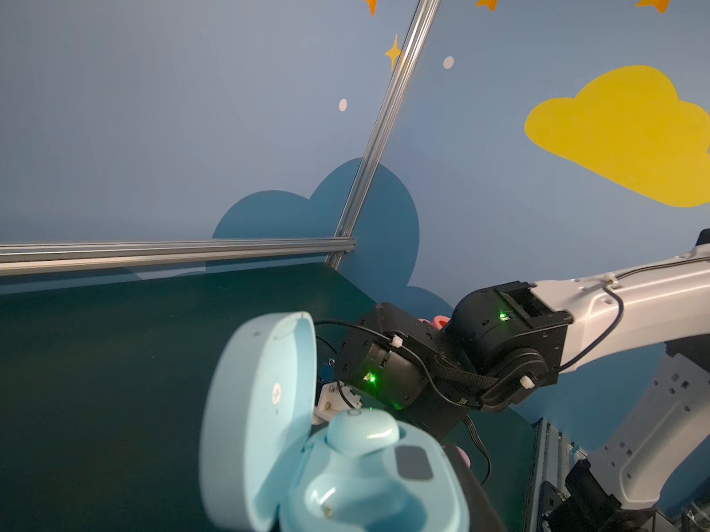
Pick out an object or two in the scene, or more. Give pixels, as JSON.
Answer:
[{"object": "case", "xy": [270, 415]}]

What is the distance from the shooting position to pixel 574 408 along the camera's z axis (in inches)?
24.18

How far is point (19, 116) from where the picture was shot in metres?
0.38

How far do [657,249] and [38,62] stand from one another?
0.96 m

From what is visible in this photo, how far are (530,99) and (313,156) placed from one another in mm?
475

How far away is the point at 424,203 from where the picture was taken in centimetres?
76.4

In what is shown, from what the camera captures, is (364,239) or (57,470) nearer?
(57,470)

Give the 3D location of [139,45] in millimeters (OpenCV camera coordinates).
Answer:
(-283, -271, 428)

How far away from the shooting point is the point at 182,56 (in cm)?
46.6

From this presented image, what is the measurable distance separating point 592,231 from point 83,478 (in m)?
0.83

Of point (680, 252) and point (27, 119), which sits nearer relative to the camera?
point (27, 119)

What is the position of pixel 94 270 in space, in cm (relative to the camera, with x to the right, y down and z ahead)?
(-41.8, 0.8, 49.9)

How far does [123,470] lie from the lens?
0.30m

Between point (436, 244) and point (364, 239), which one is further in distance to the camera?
point (364, 239)

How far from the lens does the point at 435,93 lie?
728mm

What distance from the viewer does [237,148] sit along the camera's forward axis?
1.918ft

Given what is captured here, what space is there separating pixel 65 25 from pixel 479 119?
684 millimetres

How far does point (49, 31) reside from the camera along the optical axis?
0.37 metres
